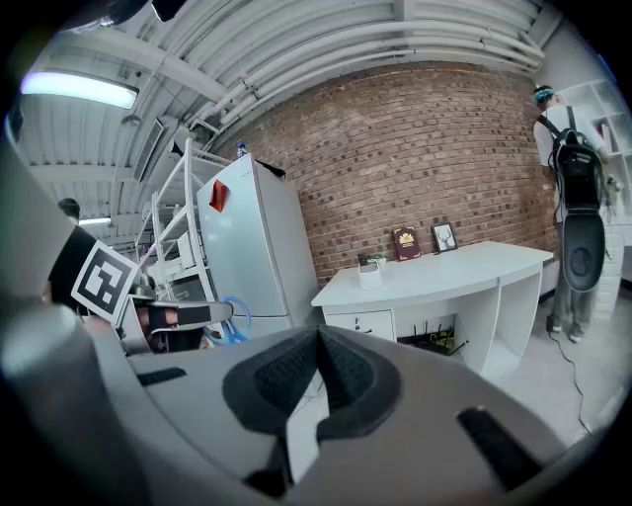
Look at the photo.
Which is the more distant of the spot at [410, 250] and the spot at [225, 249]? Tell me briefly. Farther: the spot at [410, 250]
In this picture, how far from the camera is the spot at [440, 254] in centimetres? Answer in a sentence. It's roughly 86.5 centimeters from the lens.
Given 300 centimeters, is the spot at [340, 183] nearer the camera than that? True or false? True.
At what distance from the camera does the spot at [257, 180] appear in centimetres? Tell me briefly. Depth: 69.4 centimeters.
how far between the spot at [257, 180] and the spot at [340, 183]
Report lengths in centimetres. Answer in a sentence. I get 68.7 centimeters.
